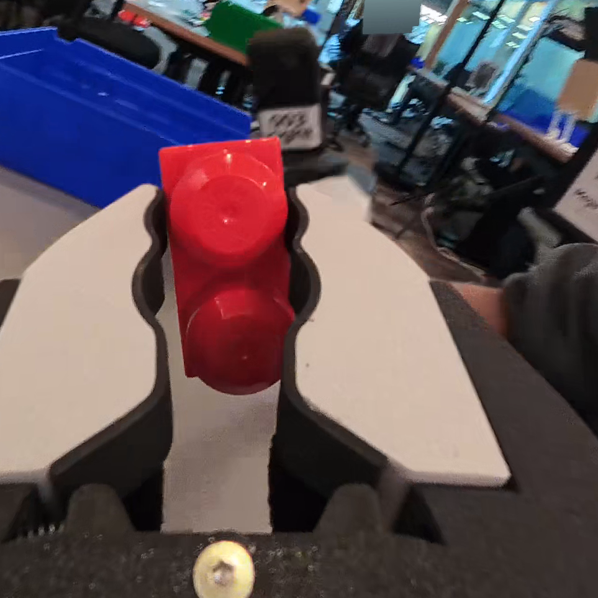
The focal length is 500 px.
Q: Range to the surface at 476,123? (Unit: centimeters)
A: Maybe 315.4 centimeters.
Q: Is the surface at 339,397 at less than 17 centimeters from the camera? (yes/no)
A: Yes
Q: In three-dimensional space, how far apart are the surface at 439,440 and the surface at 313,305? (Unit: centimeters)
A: ~2.9 centimeters
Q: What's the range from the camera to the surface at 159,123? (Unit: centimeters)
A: 60.6 centimeters or so.
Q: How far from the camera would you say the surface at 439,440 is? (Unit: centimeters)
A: Depth: 7.2 centimeters.
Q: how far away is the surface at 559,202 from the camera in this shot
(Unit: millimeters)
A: I'd estimate 786 millimeters.
